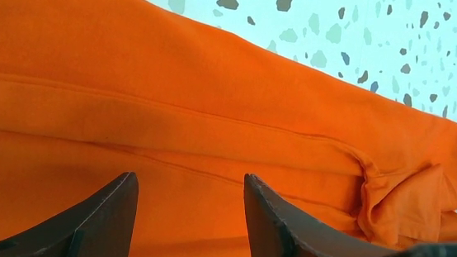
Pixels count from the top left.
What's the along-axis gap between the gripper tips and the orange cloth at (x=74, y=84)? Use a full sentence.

In the pointing direction, the distance still to close between the jaws and the orange cloth is 5.6 cm.

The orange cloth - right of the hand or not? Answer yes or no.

no

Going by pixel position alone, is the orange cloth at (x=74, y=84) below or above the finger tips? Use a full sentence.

The orange cloth at (x=74, y=84) appears above the finger tips in the picture.

